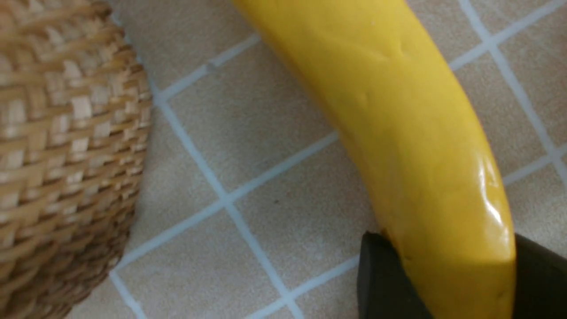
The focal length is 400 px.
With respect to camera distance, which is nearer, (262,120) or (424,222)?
(424,222)

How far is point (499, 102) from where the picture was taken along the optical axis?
0.441 ft

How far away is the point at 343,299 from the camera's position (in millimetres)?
144

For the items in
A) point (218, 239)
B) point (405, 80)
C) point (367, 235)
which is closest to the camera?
point (405, 80)

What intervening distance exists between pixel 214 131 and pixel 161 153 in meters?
0.021

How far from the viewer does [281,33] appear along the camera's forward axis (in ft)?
0.308

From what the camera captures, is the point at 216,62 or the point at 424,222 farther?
the point at 216,62

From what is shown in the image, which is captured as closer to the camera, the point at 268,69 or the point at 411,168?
the point at 411,168

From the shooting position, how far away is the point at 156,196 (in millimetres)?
144

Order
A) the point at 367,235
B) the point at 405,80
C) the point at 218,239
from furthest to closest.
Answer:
the point at 218,239 → the point at 367,235 → the point at 405,80

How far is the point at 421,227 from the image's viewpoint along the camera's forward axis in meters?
0.093

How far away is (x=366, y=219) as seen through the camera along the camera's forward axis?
14.0 cm

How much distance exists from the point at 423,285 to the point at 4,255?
0.093 metres

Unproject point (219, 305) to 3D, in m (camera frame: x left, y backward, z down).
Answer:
(0.024, -0.147, 0.051)

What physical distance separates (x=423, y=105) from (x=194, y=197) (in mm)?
88

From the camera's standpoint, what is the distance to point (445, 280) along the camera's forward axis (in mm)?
93

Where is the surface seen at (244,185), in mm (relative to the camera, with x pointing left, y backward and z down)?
(15, -142, 8)

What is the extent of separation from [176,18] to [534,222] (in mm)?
141

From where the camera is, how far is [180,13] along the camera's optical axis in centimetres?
13.7

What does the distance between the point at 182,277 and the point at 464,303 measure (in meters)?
0.096

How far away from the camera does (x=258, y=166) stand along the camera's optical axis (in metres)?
0.141

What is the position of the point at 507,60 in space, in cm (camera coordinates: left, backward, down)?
(-7.3, -13.2, -3.4)

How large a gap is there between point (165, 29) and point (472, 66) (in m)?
0.104
